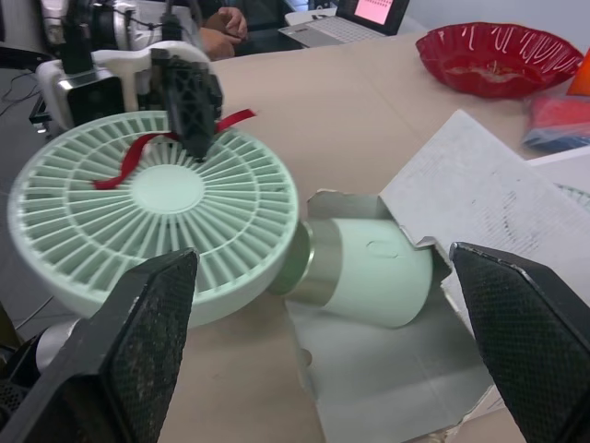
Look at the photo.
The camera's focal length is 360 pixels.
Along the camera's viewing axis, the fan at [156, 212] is 18 cm out.
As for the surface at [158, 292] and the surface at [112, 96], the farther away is the surface at [112, 96].
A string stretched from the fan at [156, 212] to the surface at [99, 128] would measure 6 cm.
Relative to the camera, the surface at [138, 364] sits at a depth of 6 cm.
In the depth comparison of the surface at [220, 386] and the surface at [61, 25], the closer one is the surface at [61, 25].
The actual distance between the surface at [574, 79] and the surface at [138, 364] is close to 64 cm.
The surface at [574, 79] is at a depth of 50 cm.
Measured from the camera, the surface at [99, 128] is 20 cm away.
